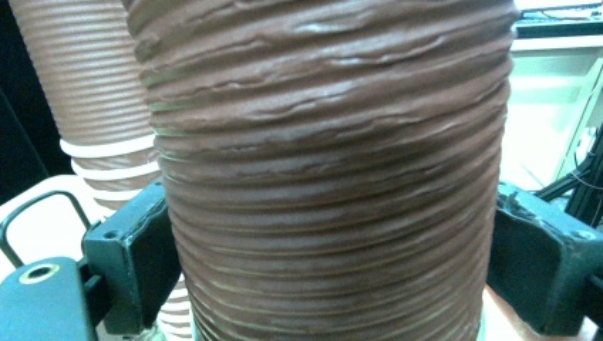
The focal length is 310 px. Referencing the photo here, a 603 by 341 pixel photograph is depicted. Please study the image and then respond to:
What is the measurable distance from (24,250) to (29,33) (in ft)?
1.269

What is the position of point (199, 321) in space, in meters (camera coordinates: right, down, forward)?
(-0.022, 0.033, 0.067)

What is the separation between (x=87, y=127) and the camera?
6.25 inches

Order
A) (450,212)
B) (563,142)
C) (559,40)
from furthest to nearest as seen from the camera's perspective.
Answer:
(563,142) > (559,40) > (450,212)

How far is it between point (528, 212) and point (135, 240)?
0.088 m

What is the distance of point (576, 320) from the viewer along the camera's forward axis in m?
0.067

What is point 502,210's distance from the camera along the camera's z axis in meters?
0.074

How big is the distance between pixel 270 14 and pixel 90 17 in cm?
14.7

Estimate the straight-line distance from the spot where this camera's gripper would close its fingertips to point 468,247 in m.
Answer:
0.059

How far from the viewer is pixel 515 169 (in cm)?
175.0

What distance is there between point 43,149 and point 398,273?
1482 millimetres

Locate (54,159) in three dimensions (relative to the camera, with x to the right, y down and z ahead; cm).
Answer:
(-95.6, -4.0, 119.2)

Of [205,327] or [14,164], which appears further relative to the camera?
[14,164]

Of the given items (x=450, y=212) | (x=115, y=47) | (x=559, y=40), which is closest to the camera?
(x=450, y=212)

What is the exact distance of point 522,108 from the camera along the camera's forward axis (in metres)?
1.428

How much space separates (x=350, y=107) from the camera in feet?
0.145

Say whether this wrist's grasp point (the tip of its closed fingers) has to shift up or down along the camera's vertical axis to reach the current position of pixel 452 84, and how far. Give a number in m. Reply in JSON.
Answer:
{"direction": "up", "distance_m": 0.020}

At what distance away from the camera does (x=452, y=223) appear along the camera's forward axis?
5.5 cm

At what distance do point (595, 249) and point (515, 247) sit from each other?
14mm

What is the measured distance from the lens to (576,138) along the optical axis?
56.11 inches

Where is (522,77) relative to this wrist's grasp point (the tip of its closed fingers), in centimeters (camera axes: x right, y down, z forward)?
(98.0, -42.0, 125.3)

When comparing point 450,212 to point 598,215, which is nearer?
point 450,212

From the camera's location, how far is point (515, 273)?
0.073 metres

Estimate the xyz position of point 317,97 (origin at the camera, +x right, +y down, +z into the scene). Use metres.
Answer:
(0.002, -0.010, 0.044)

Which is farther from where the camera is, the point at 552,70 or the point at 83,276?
the point at 552,70

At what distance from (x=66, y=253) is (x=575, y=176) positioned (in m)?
1.525

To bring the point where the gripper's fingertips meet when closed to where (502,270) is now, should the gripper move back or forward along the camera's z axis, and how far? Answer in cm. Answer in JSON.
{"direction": "back", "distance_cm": 3.6}
